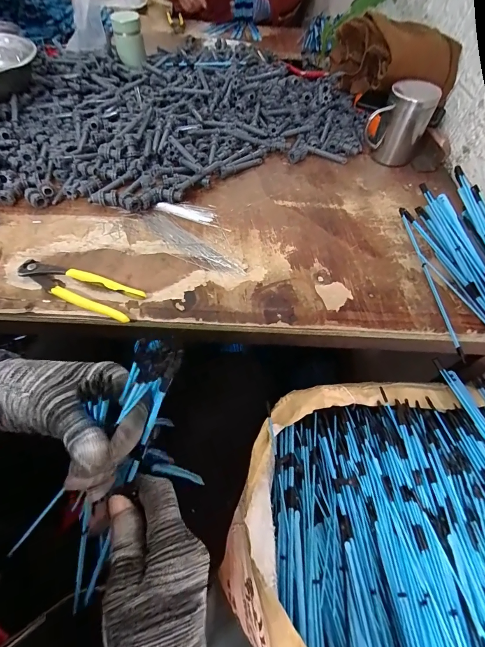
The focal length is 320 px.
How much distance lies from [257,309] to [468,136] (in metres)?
0.519

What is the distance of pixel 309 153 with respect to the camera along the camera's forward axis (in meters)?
0.595

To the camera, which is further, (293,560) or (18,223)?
(18,223)

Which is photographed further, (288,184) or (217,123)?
(217,123)

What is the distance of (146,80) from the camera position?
676mm

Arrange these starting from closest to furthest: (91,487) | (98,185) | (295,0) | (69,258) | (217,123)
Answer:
(91,487) → (69,258) → (98,185) → (217,123) → (295,0)

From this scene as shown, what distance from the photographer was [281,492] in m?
0.400

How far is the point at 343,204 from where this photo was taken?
1.737 ft

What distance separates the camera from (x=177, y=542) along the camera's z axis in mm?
224

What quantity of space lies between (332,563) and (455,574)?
0.381 ft

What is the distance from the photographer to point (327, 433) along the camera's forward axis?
424 millimetres

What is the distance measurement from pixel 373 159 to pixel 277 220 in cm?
29.3

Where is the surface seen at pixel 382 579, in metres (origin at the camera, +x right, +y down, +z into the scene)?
(0.144, 0.261, 0.353)

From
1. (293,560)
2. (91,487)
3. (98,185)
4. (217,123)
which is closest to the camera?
(91,487)

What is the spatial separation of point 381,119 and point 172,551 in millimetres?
713

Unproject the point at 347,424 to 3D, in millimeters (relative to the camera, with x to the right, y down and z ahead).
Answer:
(136, 127, 425)

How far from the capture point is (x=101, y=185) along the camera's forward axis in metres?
0.502

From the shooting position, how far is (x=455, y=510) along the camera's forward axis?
353mm

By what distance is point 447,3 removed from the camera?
0.618m

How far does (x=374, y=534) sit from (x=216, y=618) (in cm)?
78.3

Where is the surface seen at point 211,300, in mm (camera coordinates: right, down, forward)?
(-41, -33, 408)

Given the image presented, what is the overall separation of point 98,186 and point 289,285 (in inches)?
13.97

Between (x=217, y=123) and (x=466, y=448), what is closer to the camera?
(x=466, y=448)
